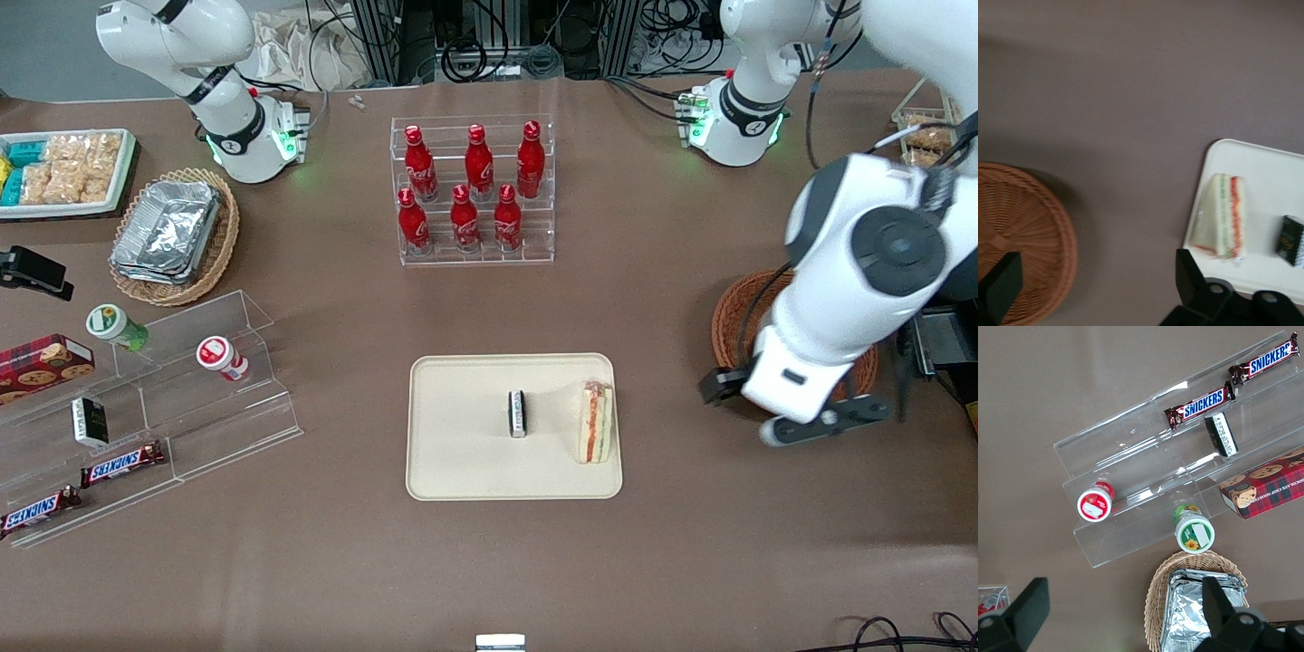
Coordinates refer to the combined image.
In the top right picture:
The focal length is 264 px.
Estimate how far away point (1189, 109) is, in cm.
45.2
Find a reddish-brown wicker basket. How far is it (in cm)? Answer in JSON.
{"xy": [983, 234], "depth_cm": 47.1}
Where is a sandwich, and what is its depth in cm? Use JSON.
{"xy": [1225, 216], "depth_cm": 45.7}
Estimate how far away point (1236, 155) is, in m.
0.458
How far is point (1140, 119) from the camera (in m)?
0.456
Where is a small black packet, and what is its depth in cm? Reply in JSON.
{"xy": [1294, 240], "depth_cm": 43.3}
